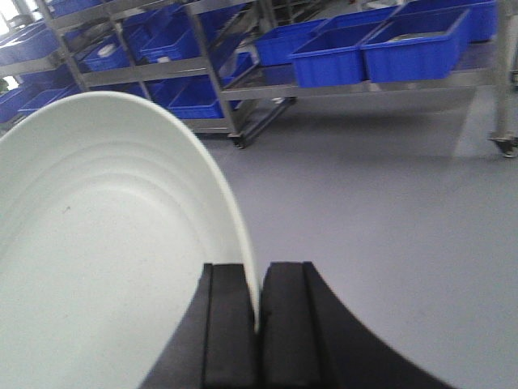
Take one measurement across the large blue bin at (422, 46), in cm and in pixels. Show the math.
Real span ≈ 46.2 cm
Opposite edges: (364, 52), (468, 42)
Apparent span = √((468 - 364)² + (52 - 42)²) = 104 px
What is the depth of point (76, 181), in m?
0.220
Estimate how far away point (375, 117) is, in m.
2.357
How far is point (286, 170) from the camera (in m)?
2.169
